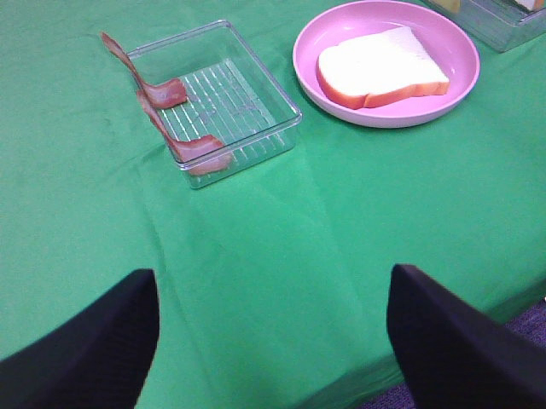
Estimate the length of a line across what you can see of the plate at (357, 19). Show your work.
Actual size ~ 20.7 cm
Opposite edges: (293, 63), (479, 63)
Apparent size = 479 - 293 = 186 px
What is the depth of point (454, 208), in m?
0.41
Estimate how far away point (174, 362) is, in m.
0.33
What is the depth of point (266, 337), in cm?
34.2
